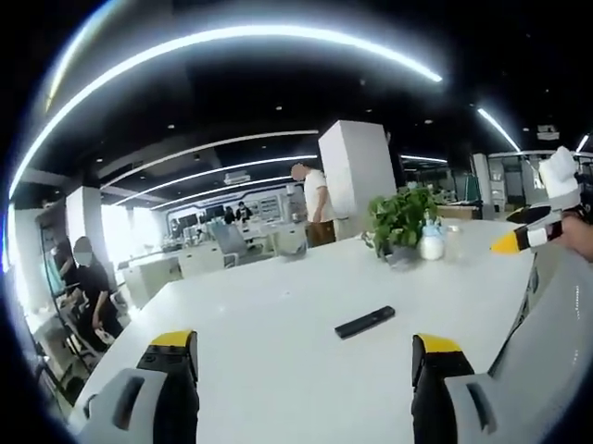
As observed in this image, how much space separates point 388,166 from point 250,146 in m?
2.959

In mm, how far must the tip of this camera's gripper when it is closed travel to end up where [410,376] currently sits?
266

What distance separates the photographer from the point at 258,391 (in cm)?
25.4

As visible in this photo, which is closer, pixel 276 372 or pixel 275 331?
pixel 276 372

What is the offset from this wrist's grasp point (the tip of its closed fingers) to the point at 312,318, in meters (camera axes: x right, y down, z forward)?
(0.019, 0.163, 0.357)

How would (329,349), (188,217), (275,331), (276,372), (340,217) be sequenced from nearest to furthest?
(276,372)
(329,349)
(275,331)
(340,217)
(188,217)

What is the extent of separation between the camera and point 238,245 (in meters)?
2.402

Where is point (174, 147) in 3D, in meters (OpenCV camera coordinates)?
(-2.549, -1.736, 2.863)

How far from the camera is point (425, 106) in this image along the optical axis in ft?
8.054

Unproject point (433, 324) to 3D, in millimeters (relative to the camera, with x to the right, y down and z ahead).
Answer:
(276, 190, 329)

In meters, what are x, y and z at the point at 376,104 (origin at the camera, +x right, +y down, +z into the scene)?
(1.225, -2.306, 2.682)

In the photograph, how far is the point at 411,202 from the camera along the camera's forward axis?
2.308ft

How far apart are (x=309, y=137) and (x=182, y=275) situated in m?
3.806

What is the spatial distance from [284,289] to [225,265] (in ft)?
5.603

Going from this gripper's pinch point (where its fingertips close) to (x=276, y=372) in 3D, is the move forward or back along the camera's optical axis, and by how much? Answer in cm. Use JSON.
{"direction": "forward", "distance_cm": 18.0}

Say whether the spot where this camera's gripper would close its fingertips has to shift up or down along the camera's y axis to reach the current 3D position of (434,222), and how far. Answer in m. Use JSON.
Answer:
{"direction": "up", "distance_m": 0.110}

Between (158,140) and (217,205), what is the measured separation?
3108 millimetres

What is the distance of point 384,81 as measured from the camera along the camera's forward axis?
202.7 cm

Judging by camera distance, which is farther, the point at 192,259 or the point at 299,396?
the point at 192,259

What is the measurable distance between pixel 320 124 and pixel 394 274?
3.628 m

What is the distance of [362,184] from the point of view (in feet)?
10.207

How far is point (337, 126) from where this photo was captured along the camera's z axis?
2.913 m

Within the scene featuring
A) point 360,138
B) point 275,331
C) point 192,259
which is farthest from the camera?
point 360,138

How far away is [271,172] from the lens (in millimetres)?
5635

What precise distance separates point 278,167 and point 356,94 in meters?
3.589

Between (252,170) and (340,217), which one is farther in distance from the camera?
(252,170)

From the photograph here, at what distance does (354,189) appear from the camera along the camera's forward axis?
3.101 meters
